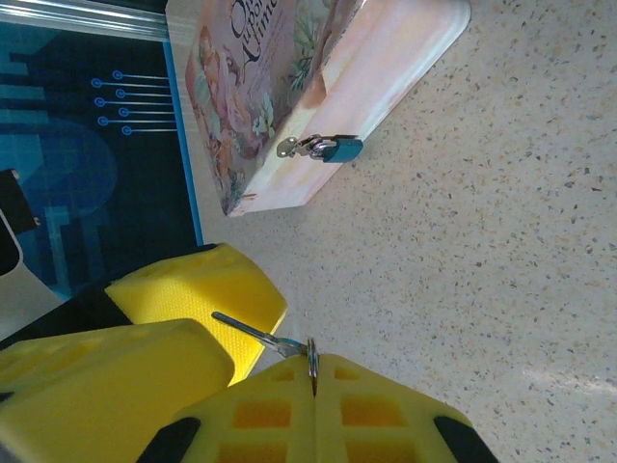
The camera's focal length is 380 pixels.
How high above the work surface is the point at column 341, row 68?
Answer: It's 7.3 cm up.
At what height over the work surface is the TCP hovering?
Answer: I'd estimate 17.1 cm.
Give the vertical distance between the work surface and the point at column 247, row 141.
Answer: It's 8.5 cm up.
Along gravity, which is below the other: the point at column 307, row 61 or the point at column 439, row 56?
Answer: It's the point at column 439, row 56.
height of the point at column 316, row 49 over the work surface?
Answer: It's 8.5 cm up.
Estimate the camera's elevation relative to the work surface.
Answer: The camera is at 21.8 cm.
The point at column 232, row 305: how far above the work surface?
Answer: Its height is 17.9 cm.
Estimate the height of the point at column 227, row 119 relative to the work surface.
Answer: It's 8.6 cm up.
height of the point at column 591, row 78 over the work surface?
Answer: Its height is 0.0 cm.
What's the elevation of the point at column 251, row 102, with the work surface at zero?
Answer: Its height is 8.5 cm.
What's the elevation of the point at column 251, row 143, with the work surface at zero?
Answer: Its height is 8.5 cm.
